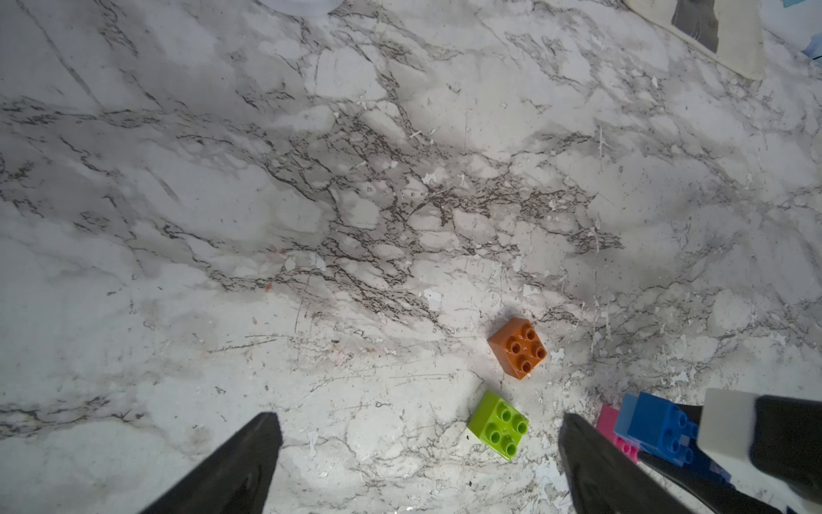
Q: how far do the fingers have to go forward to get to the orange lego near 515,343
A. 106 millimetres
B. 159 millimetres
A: A
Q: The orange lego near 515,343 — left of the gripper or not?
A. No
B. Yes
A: A
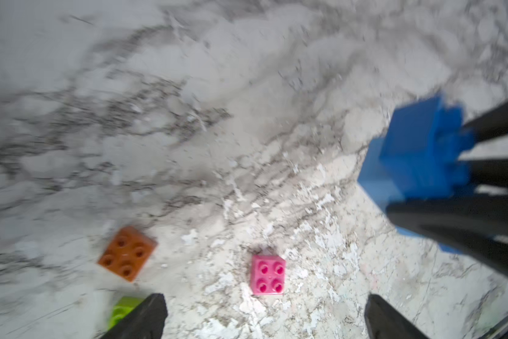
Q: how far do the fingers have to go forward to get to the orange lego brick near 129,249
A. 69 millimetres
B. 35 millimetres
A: A
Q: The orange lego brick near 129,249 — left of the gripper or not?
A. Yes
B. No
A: A
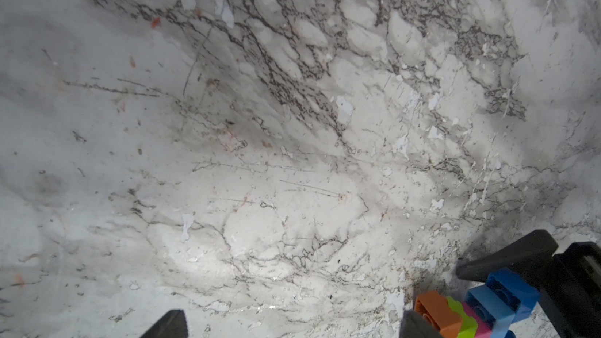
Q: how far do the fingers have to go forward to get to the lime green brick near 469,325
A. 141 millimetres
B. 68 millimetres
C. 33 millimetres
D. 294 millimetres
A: B
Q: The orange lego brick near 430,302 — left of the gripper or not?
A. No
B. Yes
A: A
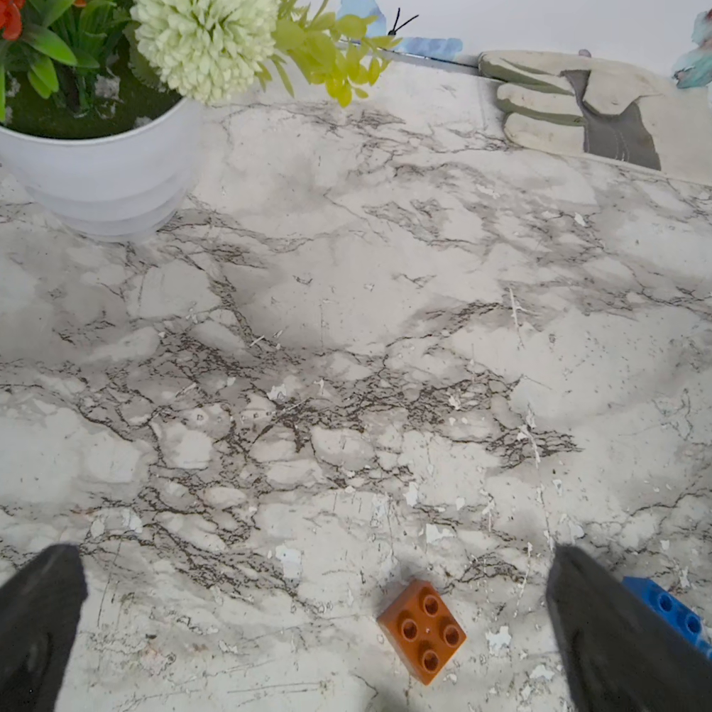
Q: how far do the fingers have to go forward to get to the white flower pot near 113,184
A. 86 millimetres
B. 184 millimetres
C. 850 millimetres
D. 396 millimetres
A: B
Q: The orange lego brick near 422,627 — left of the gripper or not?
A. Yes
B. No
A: B
